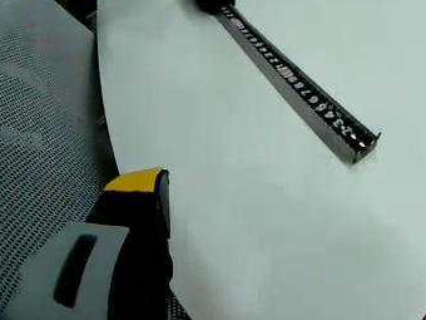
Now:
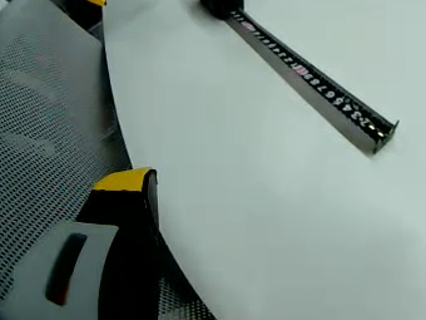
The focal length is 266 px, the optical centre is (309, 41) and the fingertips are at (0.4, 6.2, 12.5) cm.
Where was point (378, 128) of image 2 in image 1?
[360, 138]
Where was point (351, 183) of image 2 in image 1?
[333, 191]
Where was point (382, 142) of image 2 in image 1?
[363, 153]
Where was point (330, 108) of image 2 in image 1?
[312, 114]
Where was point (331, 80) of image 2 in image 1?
[315, 85]
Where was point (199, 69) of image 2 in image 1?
[186, 66]
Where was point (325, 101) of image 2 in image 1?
[307, 106]
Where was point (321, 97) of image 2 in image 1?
[304, 102]
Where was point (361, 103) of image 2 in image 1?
[344, 111]
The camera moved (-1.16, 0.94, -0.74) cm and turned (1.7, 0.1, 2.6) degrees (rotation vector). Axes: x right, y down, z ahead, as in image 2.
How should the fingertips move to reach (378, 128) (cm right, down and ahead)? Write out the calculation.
Same point in image 1: (360, 138)
Lens distortion: small
With the camera's turn undone = (360, 138) rotated by (-1.7, -0.1, -2.6) degrees = (365, 145)
Shift in y = 145 − 128 = 17 px
Pixels from centre = 145 − 41 = 104 px
Depth = (focal length × move down − pixels from centre × move ahead) / shift = (266 × 0.94 − 104 × (-0.74)) / 17 = (250.04 − (-76.96)) / 17 = 327 / 17 = 19.2 cm
Right of the camera ≈ 5.3 cm
Down from the camera ≈ 6.6 cm
Offset = (right, down, depth) − fingertips = (5.3, 6.6, 19.2) − (0.4, 6.2, 12.5) = (4.9, 0.4, 6.7) cm
Would closing now pinch that exact spot? no
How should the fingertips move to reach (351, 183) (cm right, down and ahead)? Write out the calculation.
Same point in image 1: (333, 191)
Lens distortion: too large to triangulate
Depth by eye ≈ 16.9 cm
Right of the camera ≈ 3.0 cm
Down from the camera ≈ 10.1 cm
Offset = (right, down, depth) − fingertips = (3.0, 10.1, 16.9) − (0.4, 6.2, 12.5) = (2.6, 3.9, 4.4) cm
Would closing now pinch that exact spot? no
